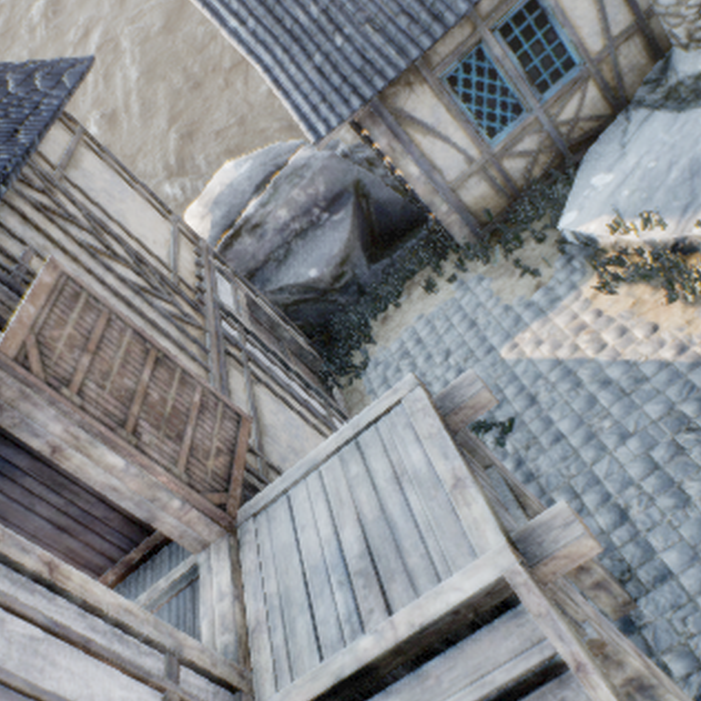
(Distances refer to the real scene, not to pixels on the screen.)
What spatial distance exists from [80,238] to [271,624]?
14.5 ft

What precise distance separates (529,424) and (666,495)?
73.9 inches

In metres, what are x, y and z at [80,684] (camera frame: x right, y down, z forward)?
(-1.31, 1.63, 3.21)

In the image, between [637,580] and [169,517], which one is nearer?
[169,517]

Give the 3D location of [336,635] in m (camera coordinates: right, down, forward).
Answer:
(-0.10, 1.65, 4.02)

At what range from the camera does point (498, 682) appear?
11.4ft

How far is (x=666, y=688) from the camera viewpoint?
14.8 feet

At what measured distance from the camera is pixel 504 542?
3.69 m

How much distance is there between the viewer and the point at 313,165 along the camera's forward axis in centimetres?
1248

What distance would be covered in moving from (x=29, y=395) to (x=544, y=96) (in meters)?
8.78

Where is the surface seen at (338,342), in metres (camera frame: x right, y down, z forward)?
(-0.28, -0.10, 12.40)

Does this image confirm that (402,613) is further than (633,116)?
No

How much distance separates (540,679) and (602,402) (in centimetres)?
446

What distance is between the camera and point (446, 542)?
3.97 meters

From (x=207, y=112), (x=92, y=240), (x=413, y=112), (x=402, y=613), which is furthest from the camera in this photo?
(x=207, y=112)

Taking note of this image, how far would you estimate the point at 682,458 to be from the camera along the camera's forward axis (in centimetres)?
702

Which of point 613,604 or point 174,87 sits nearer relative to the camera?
point 613,604

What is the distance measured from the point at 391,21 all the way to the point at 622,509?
664 centimetres

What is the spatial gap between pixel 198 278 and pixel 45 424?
5119mm

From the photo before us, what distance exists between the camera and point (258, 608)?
4.55 metres

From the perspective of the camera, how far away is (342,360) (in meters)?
12.0

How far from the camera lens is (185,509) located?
5094 millimetres

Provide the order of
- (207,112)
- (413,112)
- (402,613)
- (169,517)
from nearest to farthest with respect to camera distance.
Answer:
(402,613) → (169,517) → (413,112) → (207,112)
